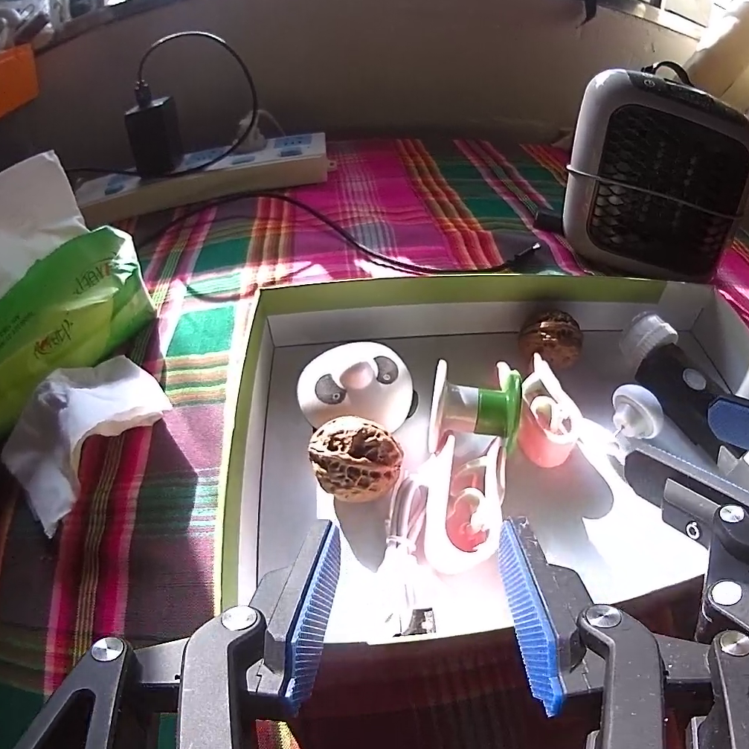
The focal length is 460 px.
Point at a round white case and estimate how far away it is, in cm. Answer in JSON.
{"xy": [356, 390], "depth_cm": 16.8}
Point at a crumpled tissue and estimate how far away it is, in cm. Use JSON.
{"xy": [77, 420], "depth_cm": 14.7}
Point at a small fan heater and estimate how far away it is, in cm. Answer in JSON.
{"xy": [661, 175], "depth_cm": 21.2}
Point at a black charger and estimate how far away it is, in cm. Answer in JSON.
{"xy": [154, 137], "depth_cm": 28.4}
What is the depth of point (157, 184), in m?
0.301
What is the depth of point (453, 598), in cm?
14.0
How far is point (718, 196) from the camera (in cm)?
20.8
